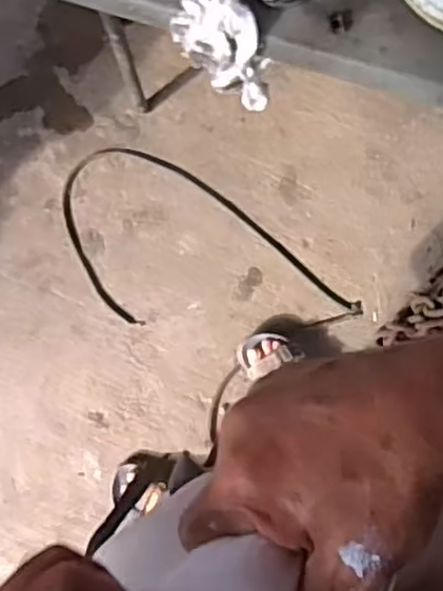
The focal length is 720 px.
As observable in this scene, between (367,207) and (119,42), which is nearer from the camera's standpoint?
(119,42)

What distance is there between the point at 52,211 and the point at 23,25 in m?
0.378

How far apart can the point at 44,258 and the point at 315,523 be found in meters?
1.255

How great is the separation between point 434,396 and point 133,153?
127.6 centimetres

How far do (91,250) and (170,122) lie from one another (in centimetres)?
30.3

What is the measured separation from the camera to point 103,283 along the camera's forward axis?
1441 mm

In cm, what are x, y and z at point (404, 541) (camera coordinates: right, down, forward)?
(6.8, 9.1, 25.9)

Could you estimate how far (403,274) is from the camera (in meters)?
1.401

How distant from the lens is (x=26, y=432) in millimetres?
1424

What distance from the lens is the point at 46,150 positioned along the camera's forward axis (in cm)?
147.1

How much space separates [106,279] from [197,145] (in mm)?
323

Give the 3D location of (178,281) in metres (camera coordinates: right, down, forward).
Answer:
(-0.082, -0.029, 1.441)

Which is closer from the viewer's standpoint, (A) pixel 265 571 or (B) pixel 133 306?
(A) pixel 265 571

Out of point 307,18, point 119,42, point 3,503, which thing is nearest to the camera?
point 307,18

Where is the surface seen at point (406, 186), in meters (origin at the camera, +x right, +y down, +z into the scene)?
(0.375, -0.221, 1.408)

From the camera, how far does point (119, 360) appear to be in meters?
1.421

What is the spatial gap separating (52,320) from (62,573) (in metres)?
1.212

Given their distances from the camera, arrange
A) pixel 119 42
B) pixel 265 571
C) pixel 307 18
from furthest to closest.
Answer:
pixel 119 42, pixel 307 18, pixel 265 571

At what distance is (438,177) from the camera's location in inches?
55.13

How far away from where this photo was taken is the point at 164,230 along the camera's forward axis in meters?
1.457

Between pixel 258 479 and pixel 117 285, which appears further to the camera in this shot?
pixel 117 285

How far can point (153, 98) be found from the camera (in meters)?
1.464

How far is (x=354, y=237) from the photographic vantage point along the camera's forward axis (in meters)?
1.421
